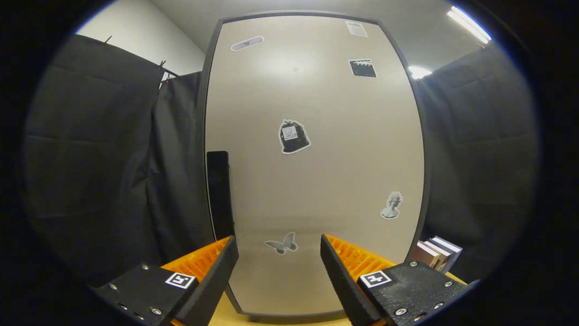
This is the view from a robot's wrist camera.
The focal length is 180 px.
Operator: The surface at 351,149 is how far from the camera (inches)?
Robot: 9 in
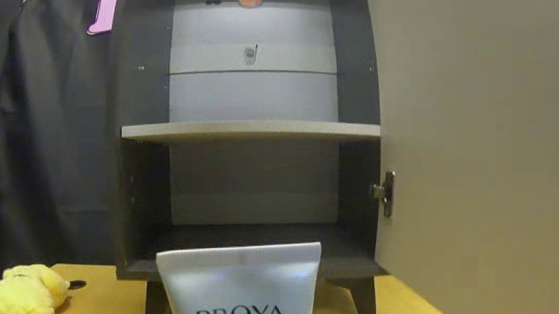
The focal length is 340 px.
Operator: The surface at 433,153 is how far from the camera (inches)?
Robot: 12 in
